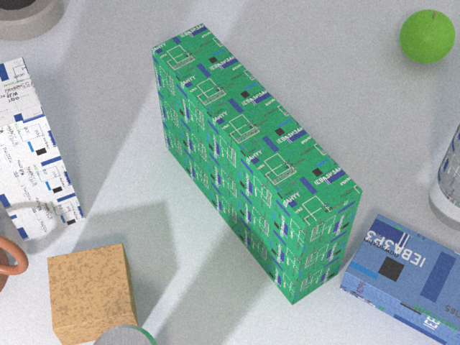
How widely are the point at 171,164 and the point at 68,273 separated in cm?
18.4

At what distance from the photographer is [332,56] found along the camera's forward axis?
2.746 ft

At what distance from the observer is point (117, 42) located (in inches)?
33.62

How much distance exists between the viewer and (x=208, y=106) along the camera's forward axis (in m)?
0.59

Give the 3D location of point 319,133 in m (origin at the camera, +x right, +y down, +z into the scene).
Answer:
(0.104, -0.046, 0.770)

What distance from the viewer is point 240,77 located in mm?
604

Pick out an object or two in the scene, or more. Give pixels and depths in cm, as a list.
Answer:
- box (31, 160): 59.7 cm

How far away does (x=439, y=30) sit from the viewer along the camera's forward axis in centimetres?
78.0

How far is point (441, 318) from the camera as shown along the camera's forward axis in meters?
0.60

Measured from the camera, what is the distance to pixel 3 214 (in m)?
0.71

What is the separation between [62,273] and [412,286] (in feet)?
1.08

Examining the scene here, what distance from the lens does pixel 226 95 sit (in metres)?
0.59

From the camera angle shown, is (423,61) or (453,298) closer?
(453,298)

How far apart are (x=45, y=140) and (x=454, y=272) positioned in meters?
0.40

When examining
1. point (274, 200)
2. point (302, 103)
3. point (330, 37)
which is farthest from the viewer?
point (330, 37)

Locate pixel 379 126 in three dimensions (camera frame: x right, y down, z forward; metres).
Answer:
(0.175, -0.053, 0.774)

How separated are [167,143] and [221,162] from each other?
0.475ft
